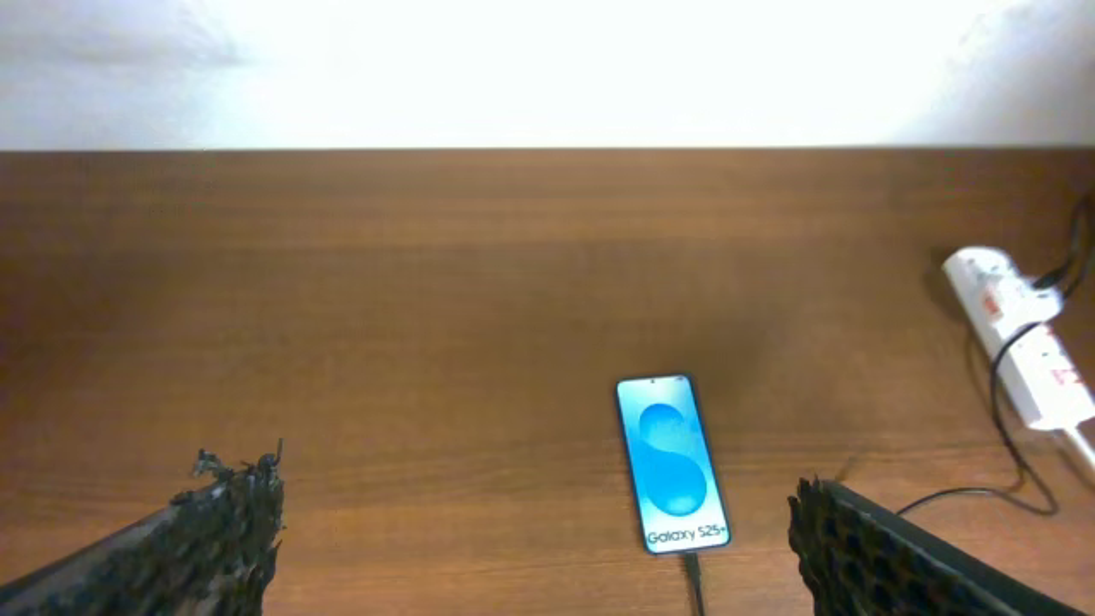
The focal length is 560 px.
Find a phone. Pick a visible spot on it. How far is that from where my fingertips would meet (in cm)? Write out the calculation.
Where the fingertips would meet: pixel (543, 505), depth: about 9.5 cm
Phone: pixel (678, 498), depth: about 49.0 cm
Forward = object depth - fingertip depth = 49.0 - 9.5 = 39.5 cm
Right of the fingertips: about 11.5 cm
Down from the fingertips: about 13.4 cm
Straight-line distance = sqrt(forward^2 + right^2 + down^2) = sqrt(39.5^2 + 11.5^2 + 13.4^2) = 43.3 cm
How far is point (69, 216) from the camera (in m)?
0.599
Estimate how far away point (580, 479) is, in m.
0.496
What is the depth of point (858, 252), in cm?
65.3
